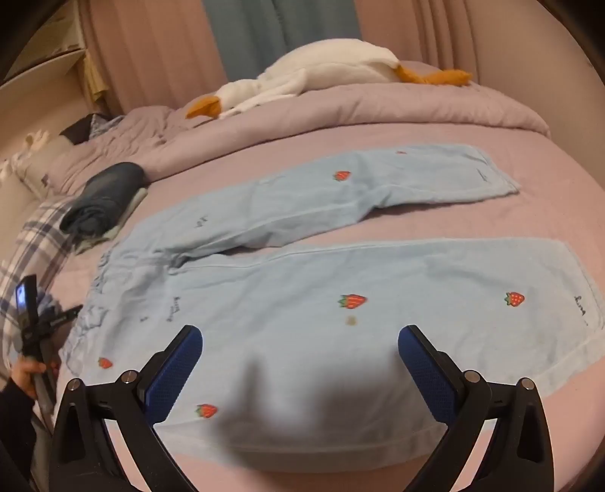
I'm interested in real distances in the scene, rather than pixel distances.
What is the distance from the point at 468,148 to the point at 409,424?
41.4 cm

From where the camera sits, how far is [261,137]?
0.470 metres

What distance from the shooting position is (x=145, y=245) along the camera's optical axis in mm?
291

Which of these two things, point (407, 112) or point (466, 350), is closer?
point (466, 350)

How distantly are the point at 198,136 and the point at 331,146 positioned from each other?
1.129ft

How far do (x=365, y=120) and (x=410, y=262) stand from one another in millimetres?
384

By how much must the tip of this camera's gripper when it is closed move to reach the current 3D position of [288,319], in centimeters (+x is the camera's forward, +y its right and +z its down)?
(5.6, -1.2, 1.3)

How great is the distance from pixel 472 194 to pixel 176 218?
1.301 ft

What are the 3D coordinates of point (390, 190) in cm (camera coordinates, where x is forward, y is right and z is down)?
(23.5, 9.6, -7.4)

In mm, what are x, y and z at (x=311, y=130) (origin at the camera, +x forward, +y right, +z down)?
(467, 21, -286)

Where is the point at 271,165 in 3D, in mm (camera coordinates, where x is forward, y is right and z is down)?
(392, -55, -166)

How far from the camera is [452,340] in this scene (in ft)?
0.454

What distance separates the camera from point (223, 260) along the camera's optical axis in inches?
9.46

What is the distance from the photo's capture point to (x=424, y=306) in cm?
16.3

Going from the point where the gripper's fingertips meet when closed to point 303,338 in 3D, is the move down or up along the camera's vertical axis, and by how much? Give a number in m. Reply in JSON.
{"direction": "down", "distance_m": 0.024}

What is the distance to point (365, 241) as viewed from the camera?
221 millimetres

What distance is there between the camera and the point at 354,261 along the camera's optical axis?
21.1 cm

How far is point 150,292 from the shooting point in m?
0.230

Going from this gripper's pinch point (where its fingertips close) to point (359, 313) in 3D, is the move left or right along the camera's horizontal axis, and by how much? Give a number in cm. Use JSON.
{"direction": "right", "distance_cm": 4.4}

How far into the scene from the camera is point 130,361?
182 millimetres

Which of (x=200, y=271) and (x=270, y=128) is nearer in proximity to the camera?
(x=200, y=271)

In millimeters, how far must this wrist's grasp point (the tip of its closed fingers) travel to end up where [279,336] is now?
57

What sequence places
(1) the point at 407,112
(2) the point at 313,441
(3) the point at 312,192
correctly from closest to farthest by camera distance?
(2) the point at 313,441 < (3) the point at 312,192 < (1) the point at 407,112

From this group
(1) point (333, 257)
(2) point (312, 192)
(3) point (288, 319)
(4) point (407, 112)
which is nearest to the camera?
(3) point (288, 319)

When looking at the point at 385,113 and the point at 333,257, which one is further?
the point at 385,113

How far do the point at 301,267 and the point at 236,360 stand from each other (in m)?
0.102

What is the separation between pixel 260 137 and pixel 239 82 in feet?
1.234
